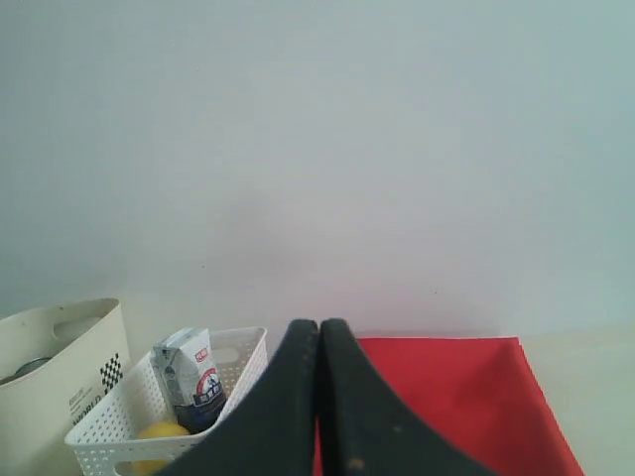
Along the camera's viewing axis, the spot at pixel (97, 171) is 634 mm out.
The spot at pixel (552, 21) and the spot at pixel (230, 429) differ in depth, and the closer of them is the spot at pixel (230, 429).
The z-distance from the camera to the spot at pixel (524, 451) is 429 mm.
